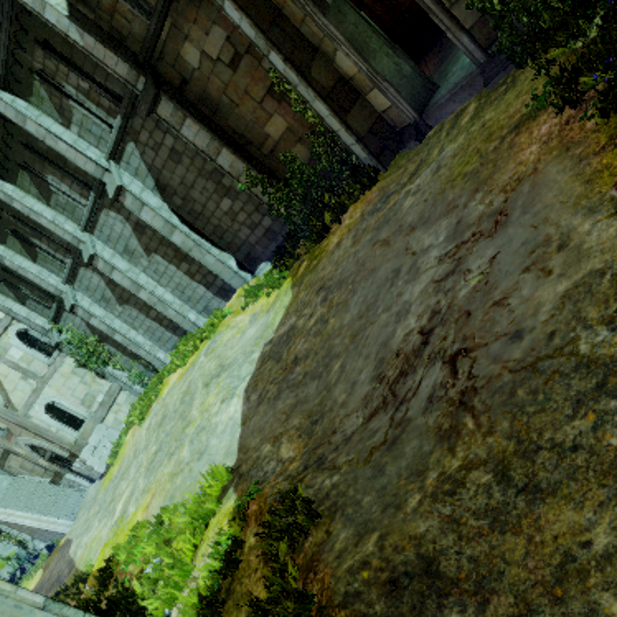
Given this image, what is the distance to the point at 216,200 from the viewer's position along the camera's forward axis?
16.6 meters

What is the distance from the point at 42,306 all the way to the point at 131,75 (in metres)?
13.5

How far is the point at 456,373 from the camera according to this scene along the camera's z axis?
4.88 metres

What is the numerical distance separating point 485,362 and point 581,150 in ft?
7.80

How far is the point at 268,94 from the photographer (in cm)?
1400

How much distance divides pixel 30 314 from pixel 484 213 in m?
23.5

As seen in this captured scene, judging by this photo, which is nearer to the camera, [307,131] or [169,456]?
[169,456]

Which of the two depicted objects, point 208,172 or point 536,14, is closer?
point 536,14

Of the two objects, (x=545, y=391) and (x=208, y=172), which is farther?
(x=208, y=172)

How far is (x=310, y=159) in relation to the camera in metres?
14.7

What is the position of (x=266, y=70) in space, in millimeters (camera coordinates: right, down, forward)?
(-1012, -5504, 13622)

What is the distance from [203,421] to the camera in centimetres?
1086

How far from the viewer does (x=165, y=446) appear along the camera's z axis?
12.8 meters

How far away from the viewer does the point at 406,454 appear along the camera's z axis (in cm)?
461

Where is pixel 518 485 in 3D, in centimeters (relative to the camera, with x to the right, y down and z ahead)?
(142, 120, 343)

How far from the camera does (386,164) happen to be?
11945mm

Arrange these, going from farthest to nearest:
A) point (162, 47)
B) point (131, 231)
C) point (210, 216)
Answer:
point (131, 231), point (210, 216), point (162, 47)

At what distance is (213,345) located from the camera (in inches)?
622

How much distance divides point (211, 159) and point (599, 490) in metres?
13.8

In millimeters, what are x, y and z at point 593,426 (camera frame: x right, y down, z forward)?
(1784, 752, 3260)

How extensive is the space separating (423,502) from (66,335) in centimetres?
2439

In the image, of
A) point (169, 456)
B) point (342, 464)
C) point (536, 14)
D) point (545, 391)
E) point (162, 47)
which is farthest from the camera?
point (162, 47)

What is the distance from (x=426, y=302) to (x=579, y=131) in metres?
2.23
